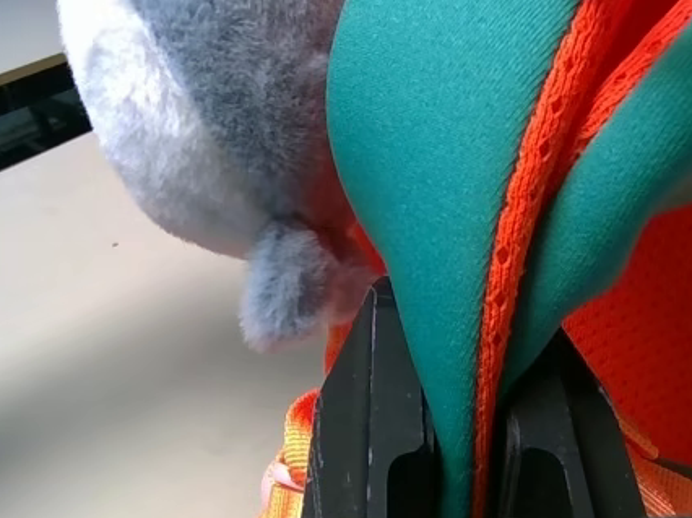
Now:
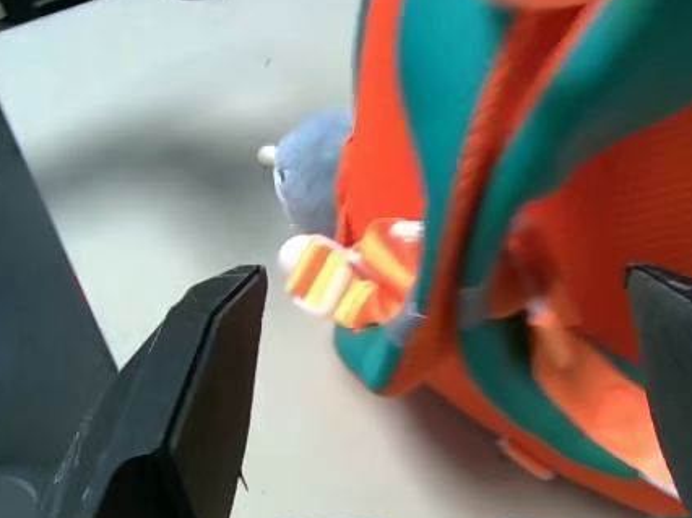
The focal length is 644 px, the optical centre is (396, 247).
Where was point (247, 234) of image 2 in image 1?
[108, 457]
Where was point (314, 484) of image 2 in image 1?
out of view
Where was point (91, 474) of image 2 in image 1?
on the gripper
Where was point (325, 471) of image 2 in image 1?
out of view
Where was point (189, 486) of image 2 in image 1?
on the gripper
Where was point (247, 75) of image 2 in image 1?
[93, 262]
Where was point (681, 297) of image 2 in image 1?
on the gripper
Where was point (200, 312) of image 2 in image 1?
on the gripper
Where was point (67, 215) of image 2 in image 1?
out of view
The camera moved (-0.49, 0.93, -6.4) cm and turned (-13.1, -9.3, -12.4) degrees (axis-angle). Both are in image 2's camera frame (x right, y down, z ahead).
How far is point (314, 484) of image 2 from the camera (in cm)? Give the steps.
Same point in image 1: out of view, so can't triangulate
Depth ≈ 28.7 cm
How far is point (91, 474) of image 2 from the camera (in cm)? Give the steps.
Same point in image 1: it moves with the camera, so can't triangulate
Depth ≈ 8.1 cm
